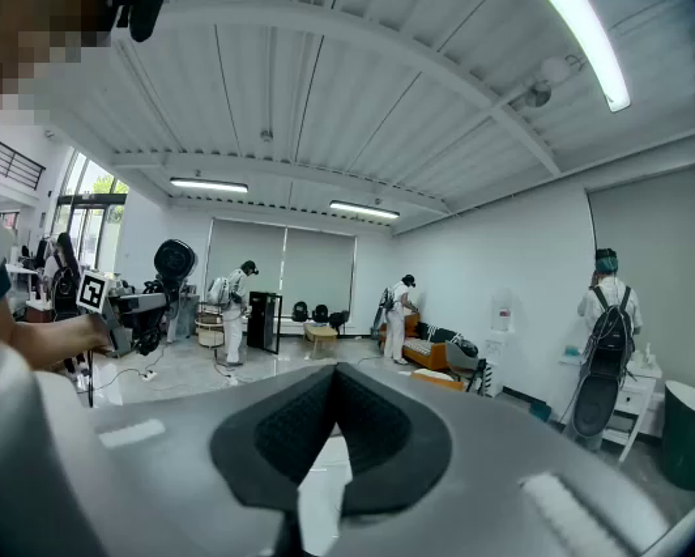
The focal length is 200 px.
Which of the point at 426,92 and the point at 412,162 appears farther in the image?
the point at 412,162

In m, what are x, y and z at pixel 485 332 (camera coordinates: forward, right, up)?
(2.606, 2.049, -0.820)

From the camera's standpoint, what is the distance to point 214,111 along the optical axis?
1351 millimetres

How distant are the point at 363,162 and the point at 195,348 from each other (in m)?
4.026

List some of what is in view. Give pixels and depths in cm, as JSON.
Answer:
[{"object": "hair dryer", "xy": [175, 260], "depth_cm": 27.2}]

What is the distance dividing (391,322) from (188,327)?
396.8cm

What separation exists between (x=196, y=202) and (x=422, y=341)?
5787 mm

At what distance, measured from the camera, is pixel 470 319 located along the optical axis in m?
2.932

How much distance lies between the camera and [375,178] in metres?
2.753

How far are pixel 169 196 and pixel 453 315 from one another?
6464mm

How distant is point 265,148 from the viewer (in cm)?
206.2

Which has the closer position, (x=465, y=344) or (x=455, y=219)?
(x=465, y=344)

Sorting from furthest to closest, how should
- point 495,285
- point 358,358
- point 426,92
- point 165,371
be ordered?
1. point 358,358
2. point 495,285
3. point 165,371
4. point 426,92

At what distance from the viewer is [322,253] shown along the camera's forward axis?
494.7cm

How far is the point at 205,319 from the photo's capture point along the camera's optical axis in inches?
127.67

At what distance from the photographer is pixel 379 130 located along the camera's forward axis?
1728 mm

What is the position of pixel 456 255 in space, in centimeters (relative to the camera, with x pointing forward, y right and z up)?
(334.3, 197.7, 39.5)

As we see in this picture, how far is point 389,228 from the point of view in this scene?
5322 millimetres
